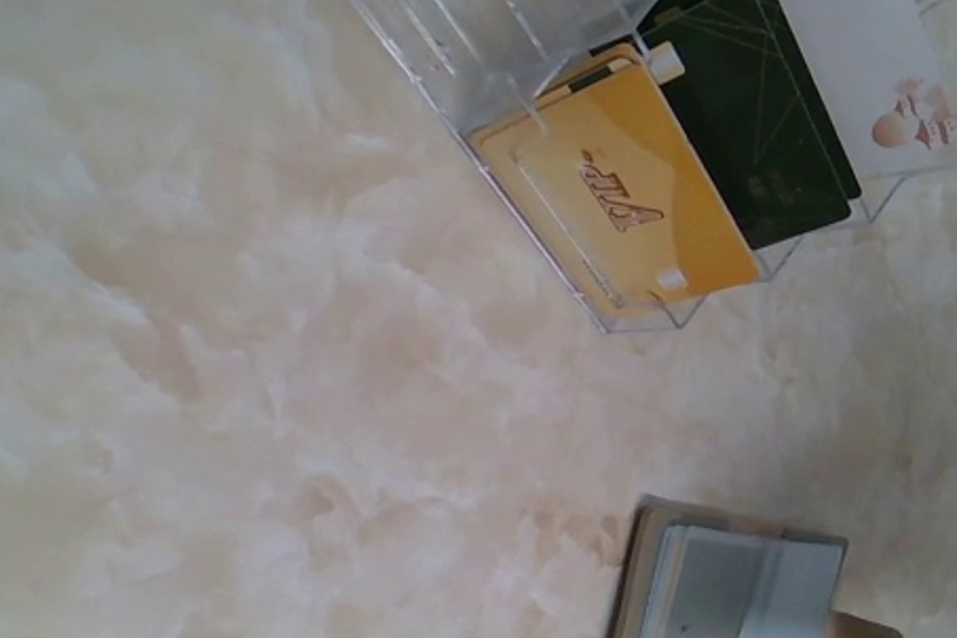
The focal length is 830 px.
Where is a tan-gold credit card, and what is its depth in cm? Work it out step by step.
Pixel: (609, 182)
Edges: (544, 242), (695, 157)
Apparent size = sqrt((695 - 544)**2 + (242 - 157)**2) = 173 px
Actual size ~ 5.7 cm
Distance = focal length * actual size / apparent size = 830 * 5.7 / 173 = 27.3 cm
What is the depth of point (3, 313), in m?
0.20
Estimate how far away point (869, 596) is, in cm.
45.9
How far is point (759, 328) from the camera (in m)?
0.36
